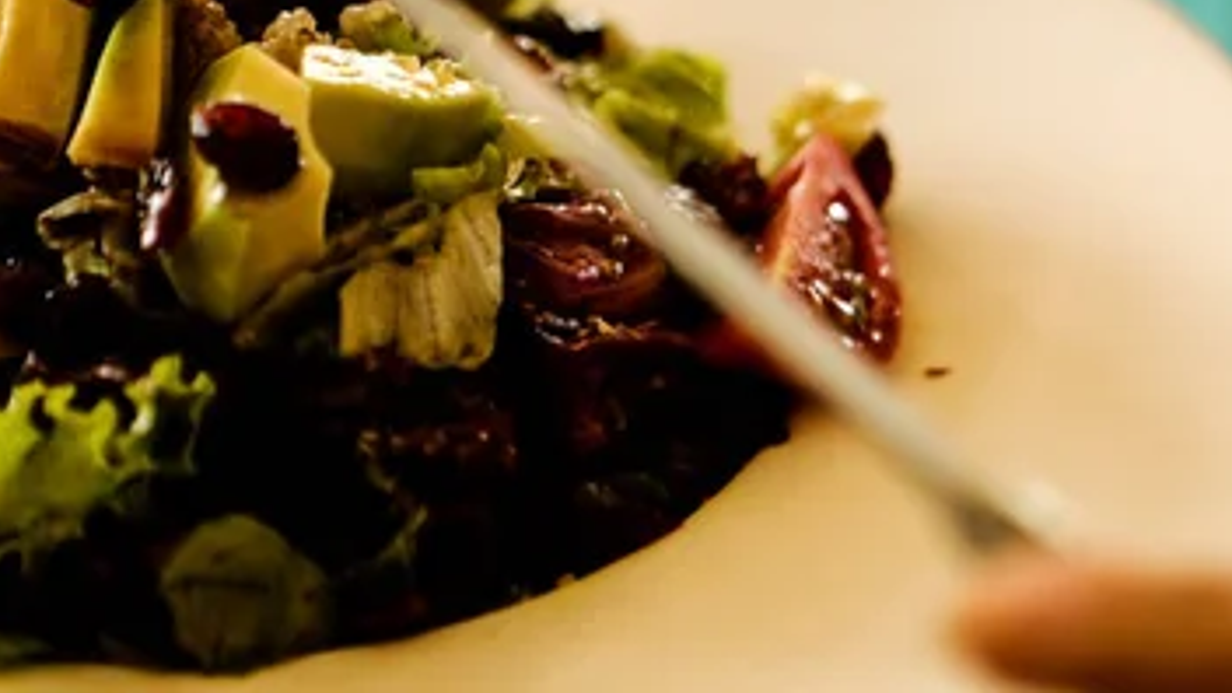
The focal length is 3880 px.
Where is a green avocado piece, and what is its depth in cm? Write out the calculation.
Position in the image: (250, 222)
Edge pixels: (229, 323), (271, 57)
Size in the image = √((271 - 229)² + (323 - 57)²) = 269 px
True size ≈ 4.0 cm
Depth = focal length · true size / size in the image = 3880 · 4.0 / 269 = 57.7 cm
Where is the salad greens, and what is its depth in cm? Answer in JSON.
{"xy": [75, 456], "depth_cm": 55.5}
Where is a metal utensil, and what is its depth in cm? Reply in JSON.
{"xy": [673, 229], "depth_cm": 43.9}
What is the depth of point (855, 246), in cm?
63.7
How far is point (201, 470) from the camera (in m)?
0.570
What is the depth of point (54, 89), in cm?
59.5
